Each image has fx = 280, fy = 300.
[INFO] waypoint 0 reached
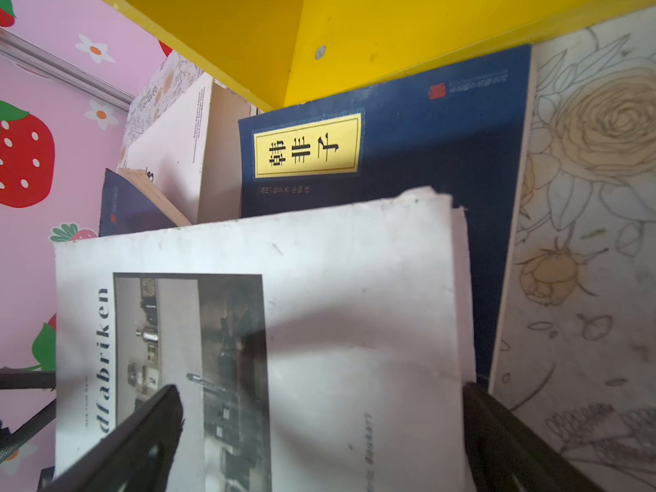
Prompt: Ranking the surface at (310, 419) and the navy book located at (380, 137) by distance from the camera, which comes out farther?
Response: the navy book located at (380, 137)

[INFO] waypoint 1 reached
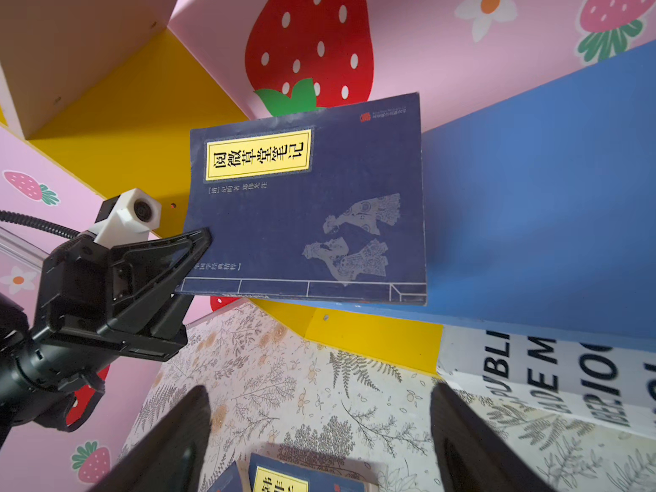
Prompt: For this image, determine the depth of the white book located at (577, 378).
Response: ~16.7 centimeters

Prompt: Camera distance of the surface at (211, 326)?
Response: ~73.1 centimeters

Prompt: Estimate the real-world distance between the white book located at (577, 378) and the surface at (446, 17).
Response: ~34.8 centimeters

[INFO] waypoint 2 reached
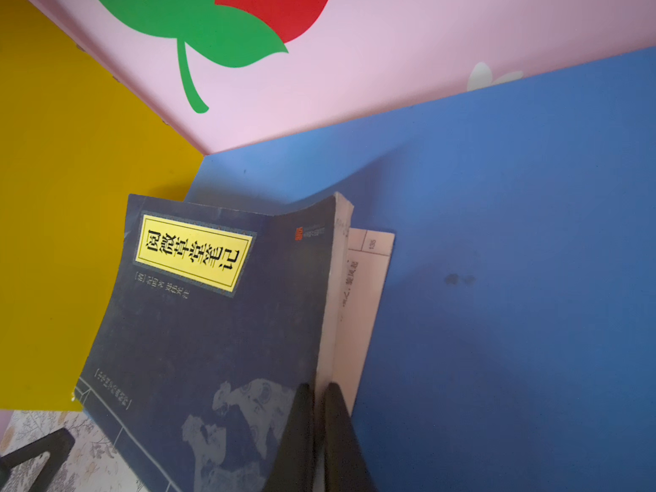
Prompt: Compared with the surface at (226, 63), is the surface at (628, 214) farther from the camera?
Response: no

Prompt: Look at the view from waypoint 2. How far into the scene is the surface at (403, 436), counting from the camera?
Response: ~9.8 centimeters

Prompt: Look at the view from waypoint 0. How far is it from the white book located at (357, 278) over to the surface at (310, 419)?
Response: ~4.8 centimeters

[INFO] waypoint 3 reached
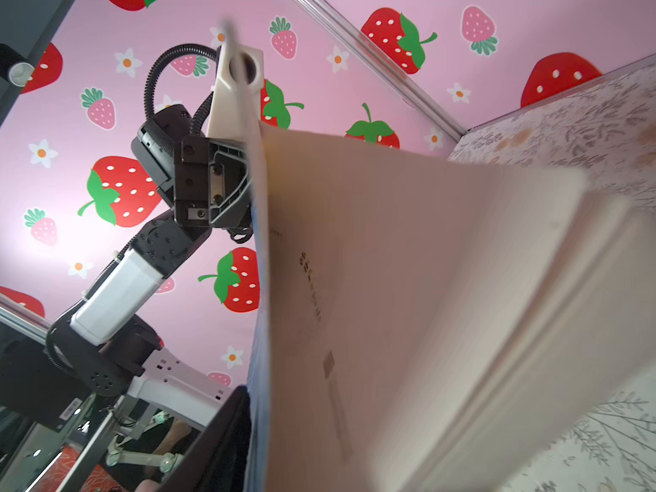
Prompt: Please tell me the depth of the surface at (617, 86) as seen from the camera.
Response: ~40.6 centimeters

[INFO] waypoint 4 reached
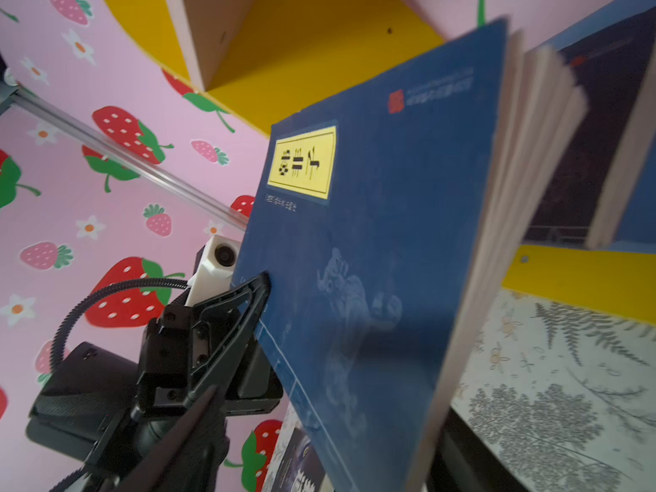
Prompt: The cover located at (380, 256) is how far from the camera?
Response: ~9.9 centimeters

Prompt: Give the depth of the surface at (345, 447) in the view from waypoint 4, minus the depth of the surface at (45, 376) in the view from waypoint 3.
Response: -65.3 centimeters

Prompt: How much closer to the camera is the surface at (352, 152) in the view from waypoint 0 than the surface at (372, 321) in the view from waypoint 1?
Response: 24.2 centimeters

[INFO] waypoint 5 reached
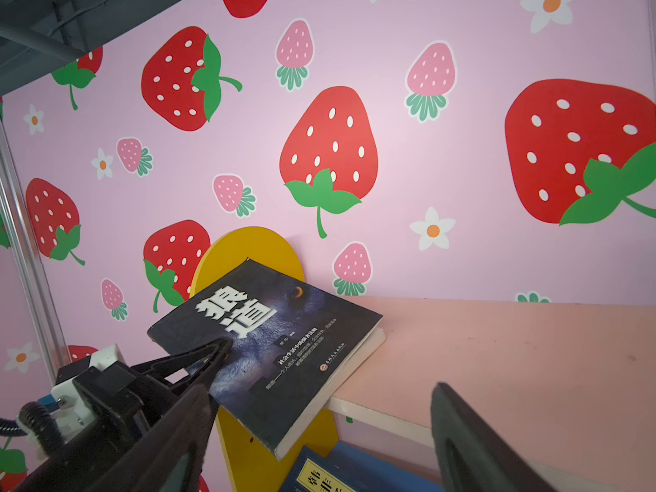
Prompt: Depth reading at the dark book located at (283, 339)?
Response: ~26.6 centimeters

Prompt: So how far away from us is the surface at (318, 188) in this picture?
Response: ~48.8 centimeters

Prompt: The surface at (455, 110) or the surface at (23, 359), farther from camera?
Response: the surface at (23, 359)

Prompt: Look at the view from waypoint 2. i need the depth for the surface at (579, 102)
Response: ~11.8 centimeters

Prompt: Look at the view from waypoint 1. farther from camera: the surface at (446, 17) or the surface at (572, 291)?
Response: the surface at (446, 17)

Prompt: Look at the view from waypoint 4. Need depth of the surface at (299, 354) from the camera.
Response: ~13.4 centimeters

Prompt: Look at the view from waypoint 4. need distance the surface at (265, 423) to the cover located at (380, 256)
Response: ~84.0 centimeters

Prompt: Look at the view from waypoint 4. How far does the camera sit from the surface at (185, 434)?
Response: ~7.1 centimeters

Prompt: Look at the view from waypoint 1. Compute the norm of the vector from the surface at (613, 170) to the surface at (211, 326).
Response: ~76.8 centimeters

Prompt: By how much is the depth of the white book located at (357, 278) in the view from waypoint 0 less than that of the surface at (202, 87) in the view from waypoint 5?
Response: 43.3 centimeters

